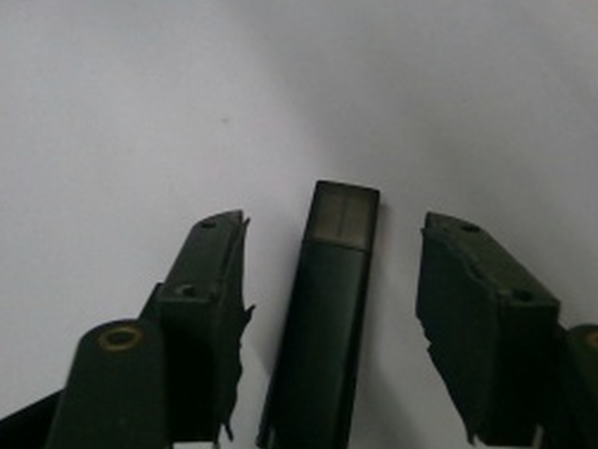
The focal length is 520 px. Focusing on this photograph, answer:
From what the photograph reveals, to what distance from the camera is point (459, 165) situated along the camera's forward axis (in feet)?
0.437

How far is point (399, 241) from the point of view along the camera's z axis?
12.7 centimetres

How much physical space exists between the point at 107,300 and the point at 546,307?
96 millimetres

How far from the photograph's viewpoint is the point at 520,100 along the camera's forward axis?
0.139m

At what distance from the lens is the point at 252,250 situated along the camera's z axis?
12.7 cm

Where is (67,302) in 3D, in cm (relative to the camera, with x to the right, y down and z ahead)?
(-5.6, 1.9, 12.3)

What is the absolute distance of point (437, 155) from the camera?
0.440 feet

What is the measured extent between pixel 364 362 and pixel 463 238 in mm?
44

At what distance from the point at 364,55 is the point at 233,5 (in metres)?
0.043

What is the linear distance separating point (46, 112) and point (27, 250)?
0.040 metres

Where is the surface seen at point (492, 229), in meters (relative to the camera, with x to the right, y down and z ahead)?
(0.047, 0.001, 0.127)

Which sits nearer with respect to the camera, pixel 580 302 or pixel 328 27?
pixel 580 302

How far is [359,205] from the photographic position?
0.398ft

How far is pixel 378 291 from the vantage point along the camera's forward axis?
0.403ft

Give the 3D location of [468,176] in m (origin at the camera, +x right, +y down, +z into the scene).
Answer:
(0.043, -0.012, 0.132)

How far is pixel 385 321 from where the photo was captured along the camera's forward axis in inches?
4.73

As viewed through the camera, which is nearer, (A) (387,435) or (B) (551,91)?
(A) (387,435)

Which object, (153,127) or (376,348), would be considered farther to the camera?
(153,127)

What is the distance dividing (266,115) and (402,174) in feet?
0.130

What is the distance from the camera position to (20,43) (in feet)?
0.493

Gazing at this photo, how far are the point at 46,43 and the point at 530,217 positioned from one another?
14.4 centimetres
